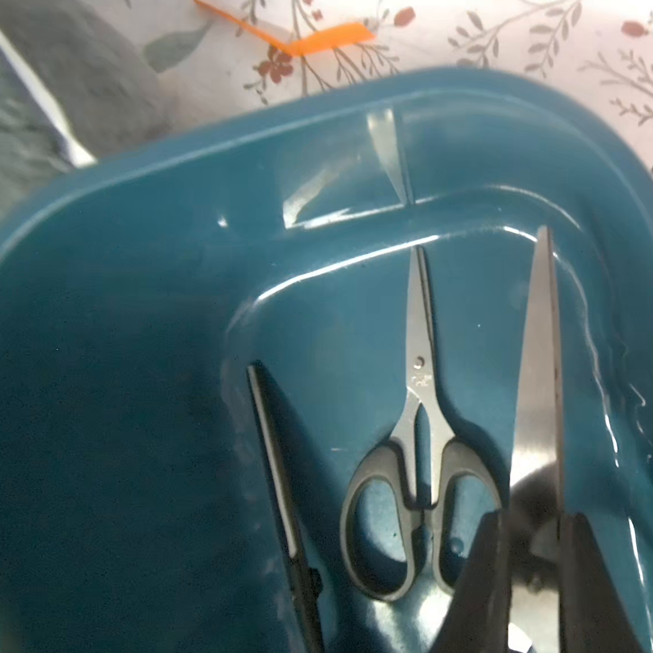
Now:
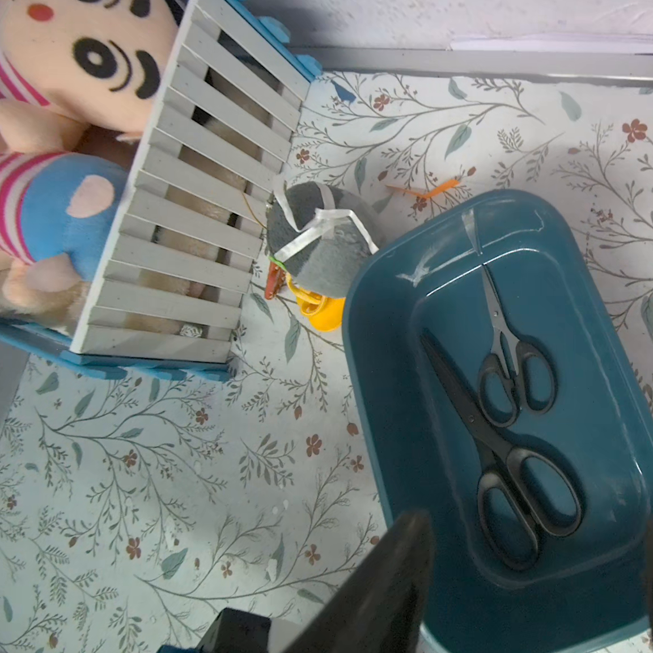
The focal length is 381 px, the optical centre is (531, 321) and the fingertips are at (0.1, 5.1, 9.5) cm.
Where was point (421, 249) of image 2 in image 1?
[271, 172]
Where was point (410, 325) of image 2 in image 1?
[233, 342]
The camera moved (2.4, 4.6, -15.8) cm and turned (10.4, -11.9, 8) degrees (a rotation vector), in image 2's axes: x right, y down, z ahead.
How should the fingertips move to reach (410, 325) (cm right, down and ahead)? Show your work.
In image 1: (233, 342)
Lens distortion: small
Corrected for the turn = (233, 342) rotated by (-10.4, 11.9, -8) degrees = (346, 439)
Disparity in y = 439 - 325 = 114 px
Pixels from centre = 439 - 321 = 118 px
Depth = (focal length * move down - pixels from centre * move ahead) / disparity = (381 * 4.6 - 118 * (-15.8)) / 114 = (1752.6 - (-1864.4)) / 114 = 3617 / 114 = 31.7 cm
Right of the camera = (x - centre x) * depth / focal length = (410 - 531) * 31.7 / 381 = -10.1 cm
Down from the camera = (y - centre y) * depth / focal length = (325 - 321) * 31.7 / 381 = 0.3 cm
From the fingertips = (right, down, depth) - fingertips = (-10.1, 0.3, 31.7) - (0.1, 5.1, 9.5) = (-10.2, -4.8, 22.2) cm
Between the fingers? no
